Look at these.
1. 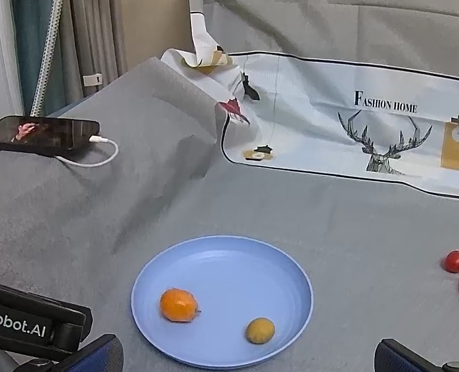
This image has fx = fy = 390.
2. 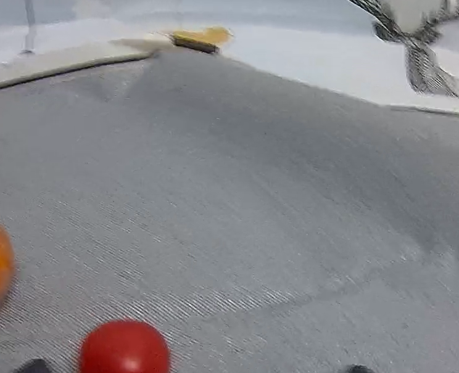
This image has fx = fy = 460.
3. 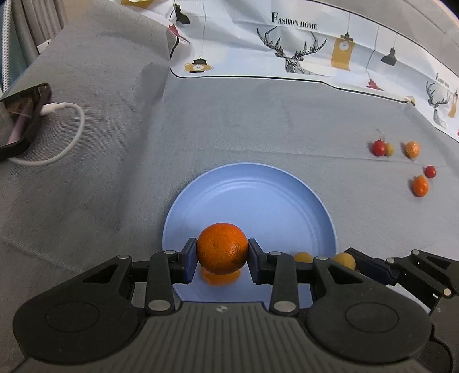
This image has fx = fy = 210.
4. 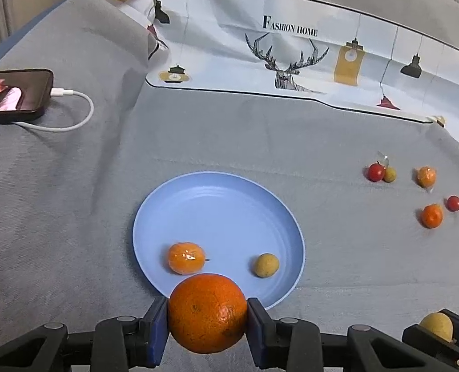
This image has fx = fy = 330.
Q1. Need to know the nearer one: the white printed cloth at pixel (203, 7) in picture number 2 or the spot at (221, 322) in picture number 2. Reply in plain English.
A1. The spot at (221, 322) in picture number 2 sits closer.

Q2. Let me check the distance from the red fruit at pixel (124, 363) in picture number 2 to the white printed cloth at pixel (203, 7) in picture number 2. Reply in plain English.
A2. I'd say 347 mm.

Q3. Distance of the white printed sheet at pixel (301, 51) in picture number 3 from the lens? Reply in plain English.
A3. I'd say 449 mm.

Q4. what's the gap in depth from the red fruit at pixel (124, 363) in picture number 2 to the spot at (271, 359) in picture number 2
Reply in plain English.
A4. It's 22 mm deeper.

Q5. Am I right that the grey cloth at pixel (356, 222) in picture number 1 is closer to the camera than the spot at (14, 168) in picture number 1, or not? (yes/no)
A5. No.

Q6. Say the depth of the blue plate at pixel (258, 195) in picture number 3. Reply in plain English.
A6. That's 264 mm.

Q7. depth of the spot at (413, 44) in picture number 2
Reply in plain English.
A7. I'd estimate 426 mm.

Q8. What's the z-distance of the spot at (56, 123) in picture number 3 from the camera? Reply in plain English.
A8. Depth: 133 mm.

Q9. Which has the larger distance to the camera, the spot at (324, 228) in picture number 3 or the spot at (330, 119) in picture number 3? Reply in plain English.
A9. The spot at (330, 119) in picture number 3 is the more distant one.

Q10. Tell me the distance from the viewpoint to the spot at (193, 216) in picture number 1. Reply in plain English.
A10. I'd estimate 576 mm.

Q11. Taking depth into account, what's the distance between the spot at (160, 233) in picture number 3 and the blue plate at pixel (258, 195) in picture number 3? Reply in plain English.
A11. My estimate is 127 mm.

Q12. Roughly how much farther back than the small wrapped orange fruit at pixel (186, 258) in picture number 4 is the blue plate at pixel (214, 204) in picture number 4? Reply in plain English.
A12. 86 mm behind.

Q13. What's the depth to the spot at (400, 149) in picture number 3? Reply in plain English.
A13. Maybe 350 mm.

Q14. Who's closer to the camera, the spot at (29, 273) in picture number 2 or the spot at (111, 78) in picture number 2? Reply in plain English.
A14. The spot at (29, 273) in picture number 2 is the nearer one.

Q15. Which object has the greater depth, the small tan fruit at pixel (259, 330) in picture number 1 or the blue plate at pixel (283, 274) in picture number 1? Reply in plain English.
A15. Farther: the blue plate

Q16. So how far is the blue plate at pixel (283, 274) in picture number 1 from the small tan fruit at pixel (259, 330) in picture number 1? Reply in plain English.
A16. Approximately 96 mm.

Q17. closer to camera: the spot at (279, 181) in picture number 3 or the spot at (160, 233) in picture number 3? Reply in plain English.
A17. Should be the spot at (160, 233) in picture number 3.

